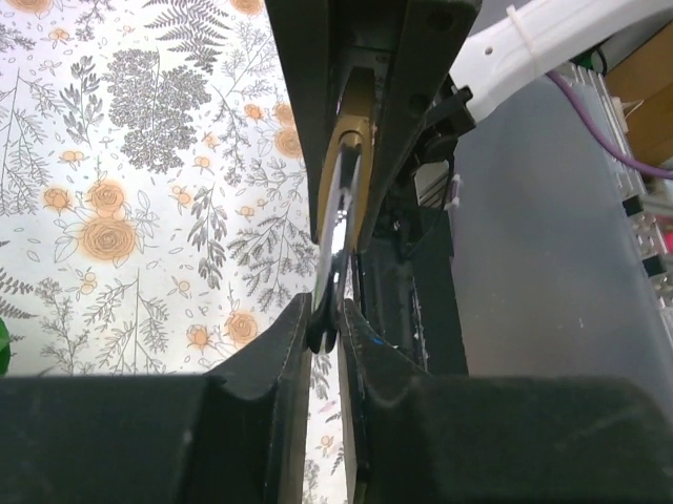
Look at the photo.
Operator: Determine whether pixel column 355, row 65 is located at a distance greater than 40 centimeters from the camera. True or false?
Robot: False.
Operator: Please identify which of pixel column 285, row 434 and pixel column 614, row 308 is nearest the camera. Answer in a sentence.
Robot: In the depth comparison of pixel column 285, row 434 and pixel column 614, row 308, the closer one is pixel column 285, row 434.
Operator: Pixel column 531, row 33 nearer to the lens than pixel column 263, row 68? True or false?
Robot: True.
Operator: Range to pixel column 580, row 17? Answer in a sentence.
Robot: Judging by eye, pixel column 580, row 17 is 33.0 centimeters from the camera.
